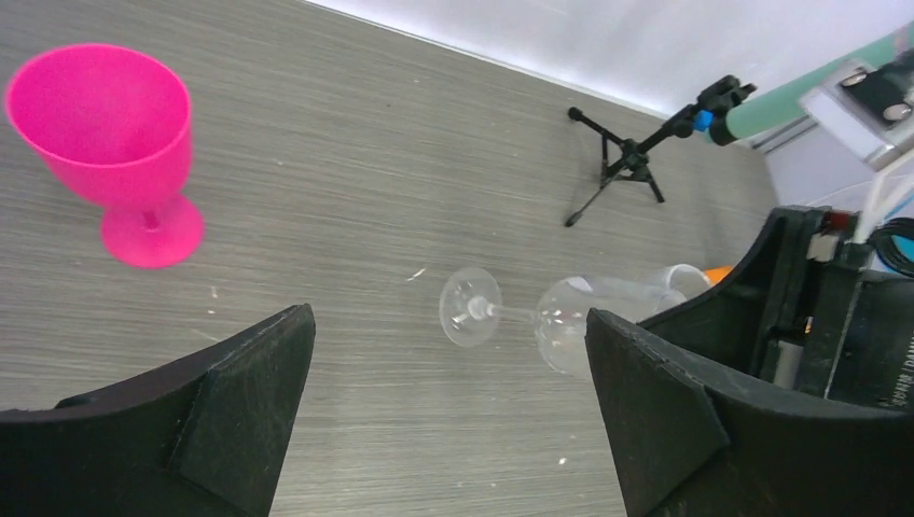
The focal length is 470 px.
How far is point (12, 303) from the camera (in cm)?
34.0
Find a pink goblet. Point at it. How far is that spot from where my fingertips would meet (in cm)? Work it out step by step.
Where the fingertips would meet: pixel (446, 317), depth ≈ 14.9 cm
Pink goblet: pixel (96, 99), depth ≈ 29.1 cm
Forward = object depth − fingertip depth = 29.1 − 14.9 = 14.2 cm
Right of the fingertips ≈ -22.5 cm
Down from the fingertips ≈ -12.0 cm
Total distance = √(forward² + right² + down²) = √(14.2² + (-22.5)² + (-12.0)²) = 29.2 cm
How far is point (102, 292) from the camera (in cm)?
36.4
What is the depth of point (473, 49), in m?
0.640
